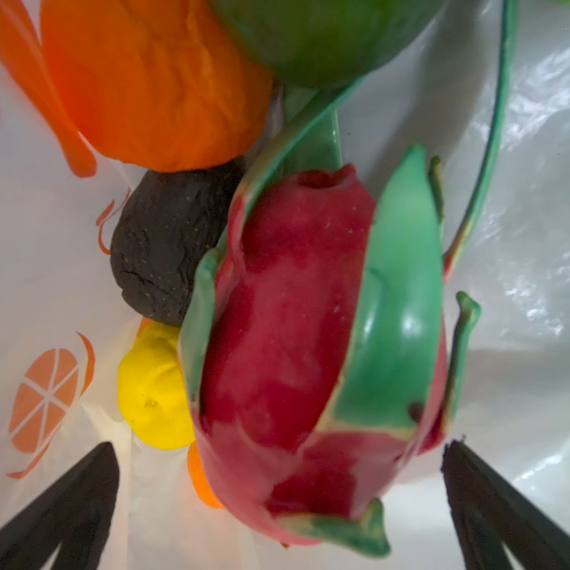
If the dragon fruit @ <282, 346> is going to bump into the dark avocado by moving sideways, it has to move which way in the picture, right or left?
left

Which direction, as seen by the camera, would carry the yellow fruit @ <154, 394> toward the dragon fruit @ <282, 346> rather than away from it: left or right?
right

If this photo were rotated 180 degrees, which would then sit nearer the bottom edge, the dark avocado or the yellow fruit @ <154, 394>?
the dark avocado

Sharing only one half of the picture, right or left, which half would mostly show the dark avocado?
left

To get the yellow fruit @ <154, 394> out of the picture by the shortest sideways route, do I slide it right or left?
left

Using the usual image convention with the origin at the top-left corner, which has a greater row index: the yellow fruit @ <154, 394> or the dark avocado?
the yellow fruit

